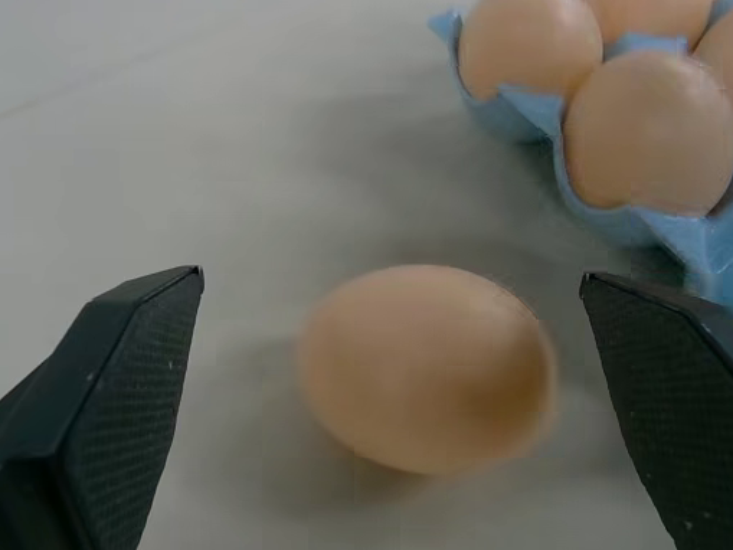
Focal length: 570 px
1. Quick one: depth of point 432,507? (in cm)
11
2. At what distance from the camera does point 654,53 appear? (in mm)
136
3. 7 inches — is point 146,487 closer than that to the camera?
Yep.
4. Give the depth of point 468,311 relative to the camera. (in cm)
10
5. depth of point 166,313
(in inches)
3
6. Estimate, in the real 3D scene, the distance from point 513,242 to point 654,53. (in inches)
2
